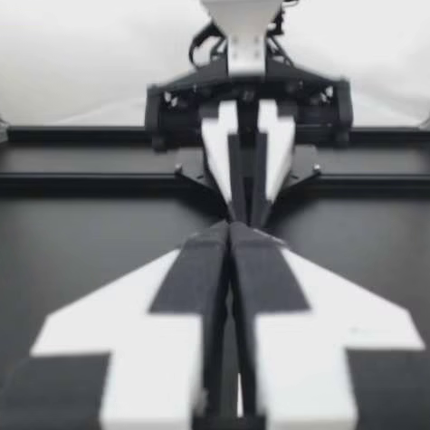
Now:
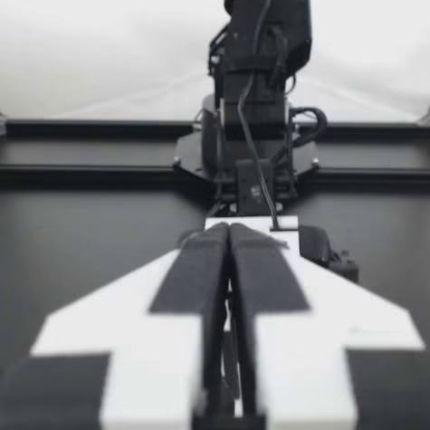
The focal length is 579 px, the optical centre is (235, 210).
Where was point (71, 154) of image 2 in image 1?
[73, 161]
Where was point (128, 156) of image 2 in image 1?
[129, 162]
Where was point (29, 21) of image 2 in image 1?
[29, 27]
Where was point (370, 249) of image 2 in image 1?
[372, 256]
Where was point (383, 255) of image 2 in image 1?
[384, 263]
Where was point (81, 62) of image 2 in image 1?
[82, 68]
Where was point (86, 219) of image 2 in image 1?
[88, 228]
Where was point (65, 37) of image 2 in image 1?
[66, 43]
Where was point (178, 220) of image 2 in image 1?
[181, 227]
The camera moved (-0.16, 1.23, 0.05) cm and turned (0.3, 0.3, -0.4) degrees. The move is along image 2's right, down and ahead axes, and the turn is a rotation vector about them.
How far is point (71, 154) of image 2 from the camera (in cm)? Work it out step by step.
In image 1: (73, 161)
Lens distortion: small
With the camera's turn undone = (73, 161) rotated by (-0.3, -0.3, 0.4) degrees = (70, 163)
Shift in y = 163 − 154 = 9 px, too small to triangulate
Depth ≈ 85.6 cm
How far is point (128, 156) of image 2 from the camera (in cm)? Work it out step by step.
In image 1: (129, 162)
Lens distortion: small
With the camera's turn undone = (129, 162) rotated by (-0.3, -0.3, 0.4) degrees = (126, 164)
Shift in y = 164 − 156 = 8 px, too small to triangulate
Depth ≈ 84.9 cm
